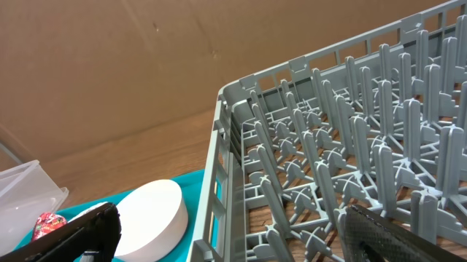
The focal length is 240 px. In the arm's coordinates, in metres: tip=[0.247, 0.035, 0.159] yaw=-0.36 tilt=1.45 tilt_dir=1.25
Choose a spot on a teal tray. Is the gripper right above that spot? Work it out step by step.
Teal tray: at (188, 181)
Spot straight below the gripper: below the picture
Offset right in the picture ≈ -0.148 m
Offset up in the picture ≈ 0.236 m
Picture right, in the arm's axes = (cos(yaw), sin(yaw)) = (cos(-0.36), sin(-0.36)) = (0.936, -0.352)
Picture up, in the arm's axes = (-sin(yaw), cos(yaw)) = (0.352, 0.936)
Move = offset right · picture right + offset up · picture up = -0.148 · (0.936, -0.352) + 0.236 · (0.352, 0.936) = (-0.055, 0.273) m
Target = tip + move = (0.247, 0.035) + (-0.055, 0.273) = (0.192, 0.308) m
Distance to move = √((-0.055)² + 0.273²) = 0.278 m
Lined up (within 0.02 m)? 0.278 ≥ 0.02, so no
